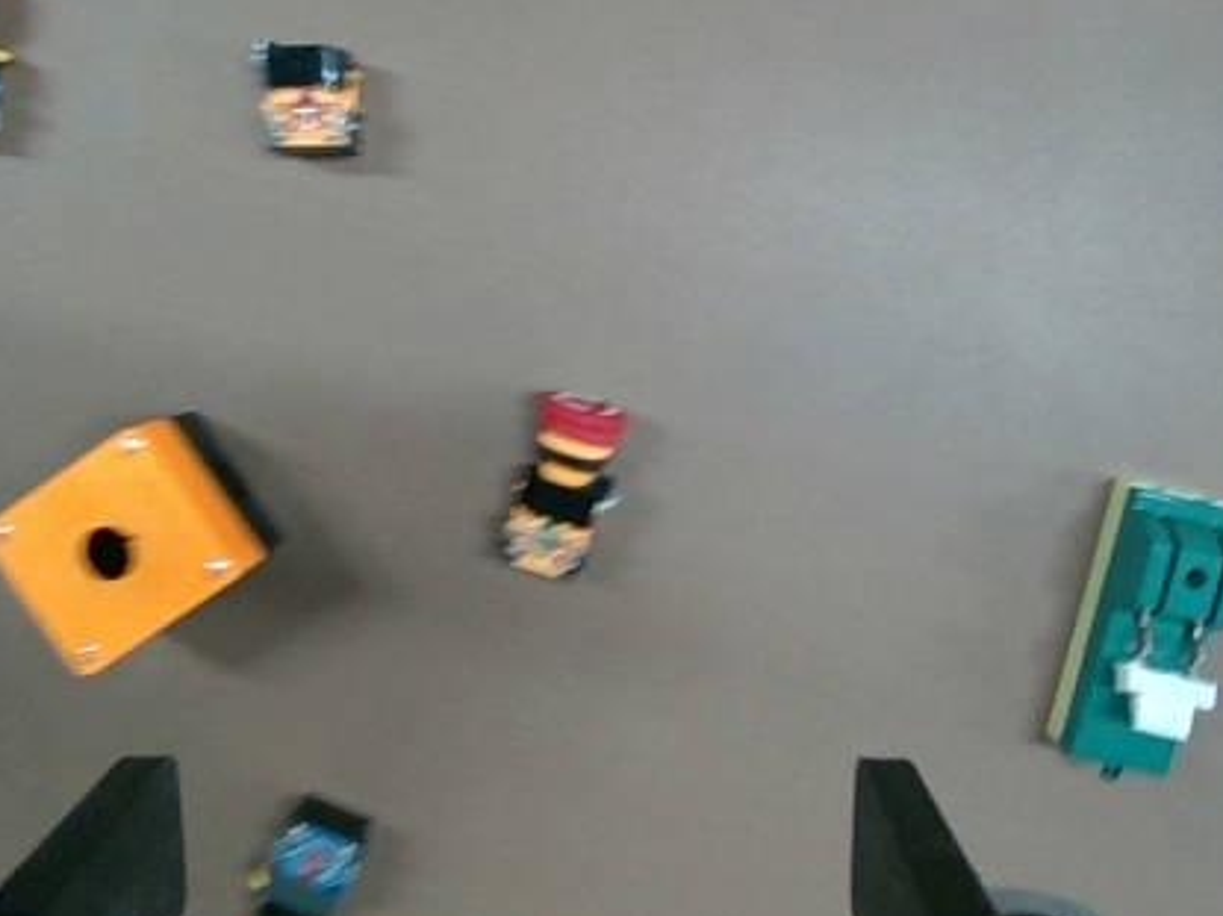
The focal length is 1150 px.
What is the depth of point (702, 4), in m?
0.47
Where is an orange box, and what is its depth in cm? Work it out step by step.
Position in the image: (148, 525)
Edge pixels: (25, 608), (233, 469)
Span in the image = sqrt((233 - 25)**2 + (608 - 469)**2) = 250 px
Actual span ~ 9.6 cm
Depth = focal length * actual span / span in the image = 1150 * 9.6 / 250 = 44.2 cm
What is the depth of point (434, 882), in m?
0.52
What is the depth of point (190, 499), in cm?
44.3
